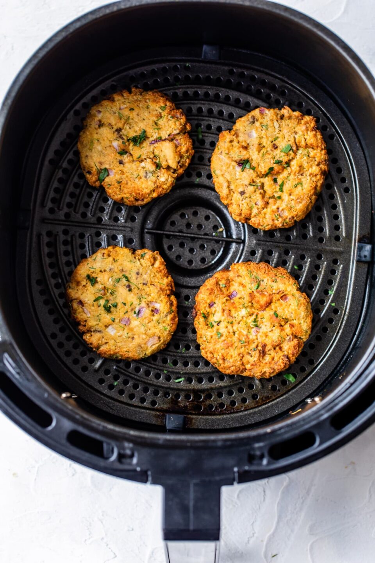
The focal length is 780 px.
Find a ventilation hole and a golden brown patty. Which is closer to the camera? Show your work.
Ventilation hole: pixel (90, 444), depth ≈ 41.9 cm
Golden brown patty: pixel (270, 167), depth ≈ 47.1 cm
Comparison: 41.9 < 47.1
Closer: ventilation hole
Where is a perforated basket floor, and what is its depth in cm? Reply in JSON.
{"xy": [191, 243], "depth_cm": 48.5}
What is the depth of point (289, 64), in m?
0.475
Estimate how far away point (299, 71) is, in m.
0.476
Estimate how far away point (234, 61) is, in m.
0.477
